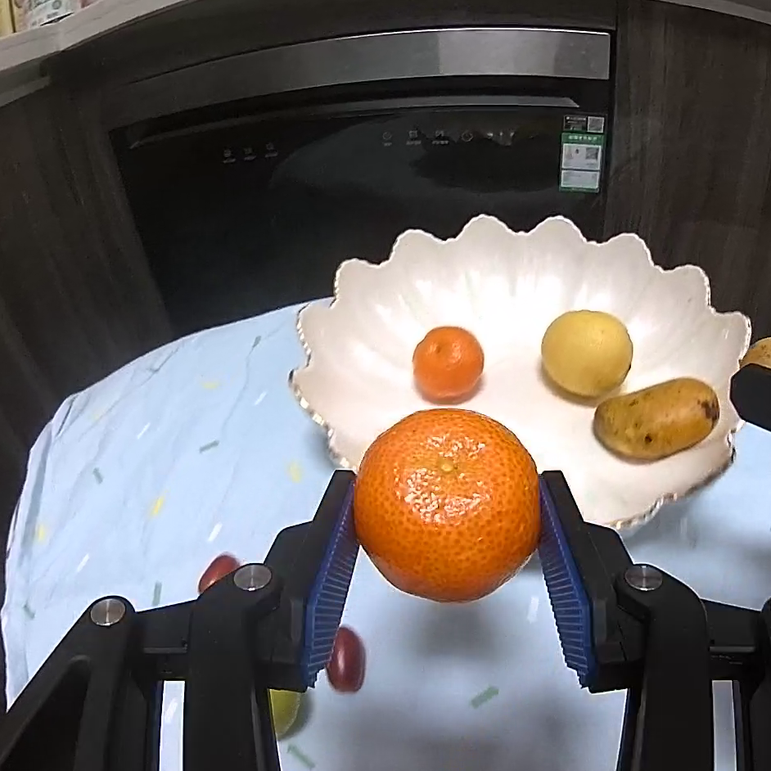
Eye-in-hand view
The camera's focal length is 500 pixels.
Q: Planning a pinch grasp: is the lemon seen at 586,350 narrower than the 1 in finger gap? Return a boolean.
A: false
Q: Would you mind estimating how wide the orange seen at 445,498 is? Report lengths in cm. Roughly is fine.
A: 4 cm
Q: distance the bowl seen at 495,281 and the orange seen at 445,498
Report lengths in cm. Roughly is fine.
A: 32 cm
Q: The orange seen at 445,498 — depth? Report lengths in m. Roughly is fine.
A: 0.10 m
